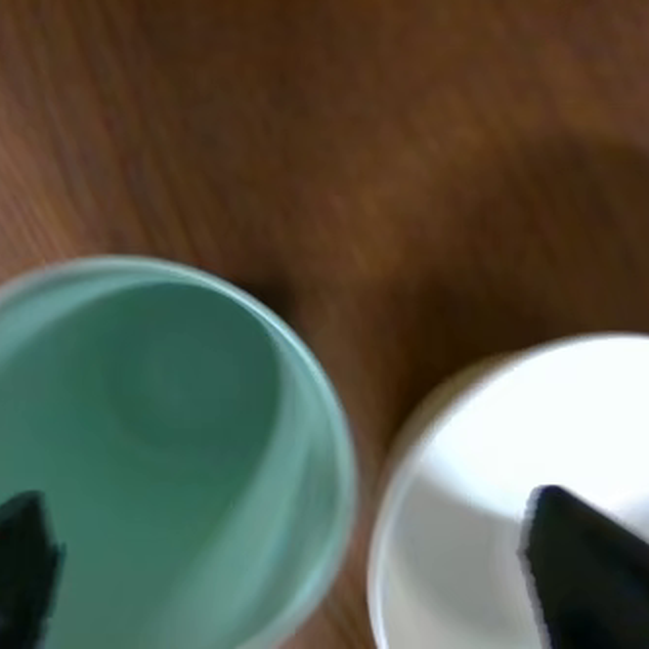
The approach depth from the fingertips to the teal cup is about 3.3 inches.
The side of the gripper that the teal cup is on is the left.
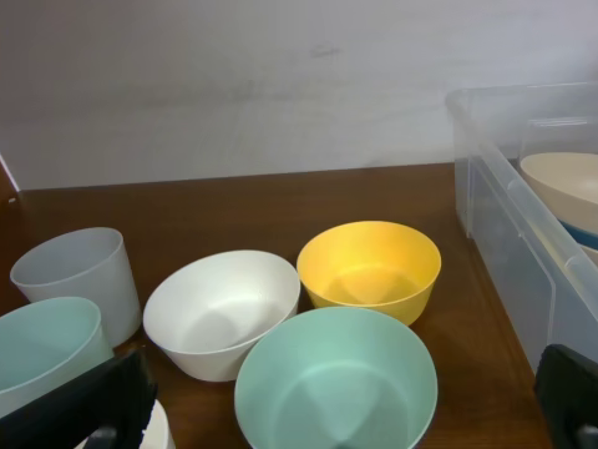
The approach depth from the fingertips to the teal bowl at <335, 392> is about 5.1 inches.
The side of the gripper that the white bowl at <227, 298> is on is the left.
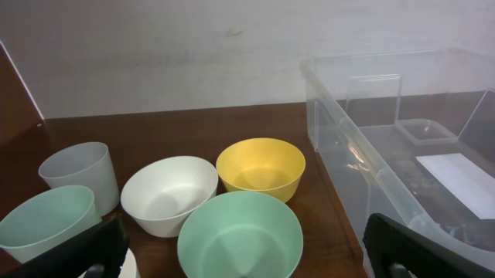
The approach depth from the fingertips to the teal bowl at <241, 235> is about 5.5 inches.
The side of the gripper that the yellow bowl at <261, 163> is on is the right.
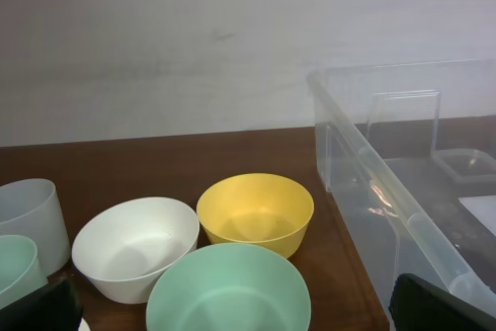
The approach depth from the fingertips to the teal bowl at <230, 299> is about 5.6 inches.
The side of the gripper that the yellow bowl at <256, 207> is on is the right.
